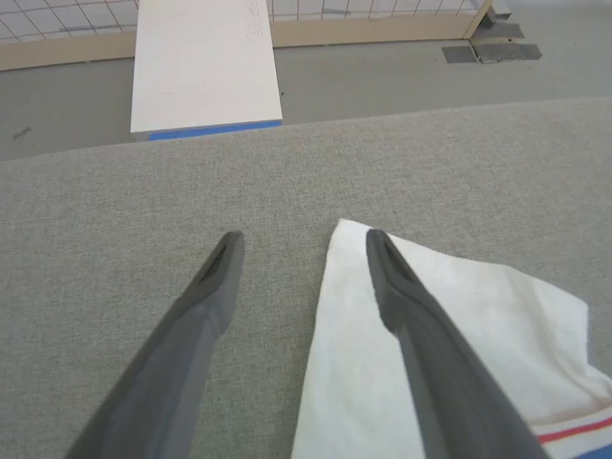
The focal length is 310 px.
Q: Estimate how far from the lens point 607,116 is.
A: Somewhere near 23.7cm.
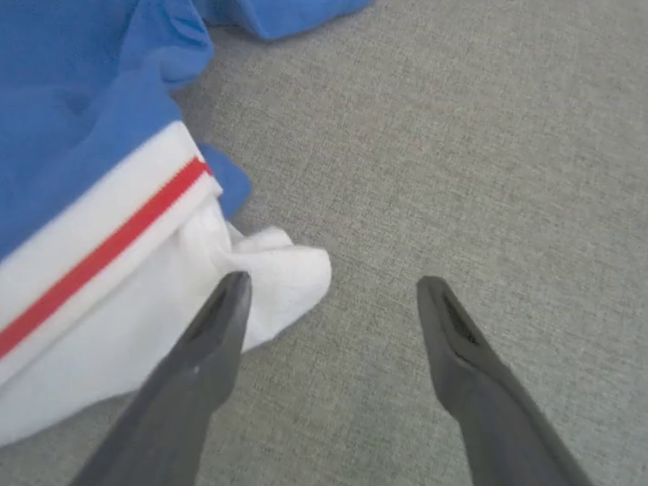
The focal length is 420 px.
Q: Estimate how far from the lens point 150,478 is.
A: Somewhere near 6.1cm.
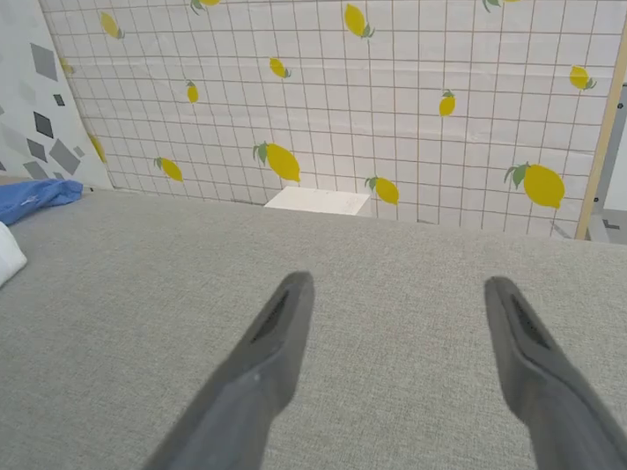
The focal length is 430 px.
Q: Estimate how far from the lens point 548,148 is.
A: Somewhere near 78.1cm.
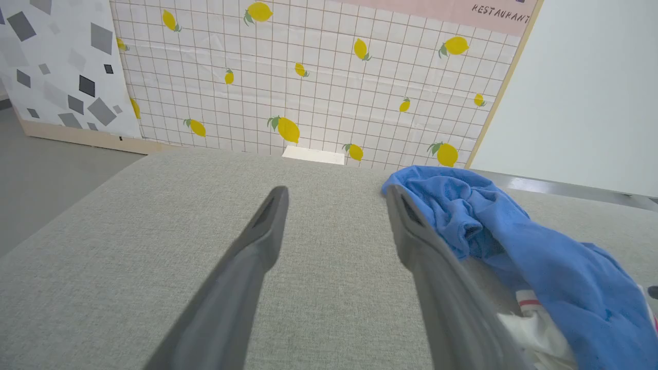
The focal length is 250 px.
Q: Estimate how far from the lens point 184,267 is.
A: Somewhere near 21.9cm.
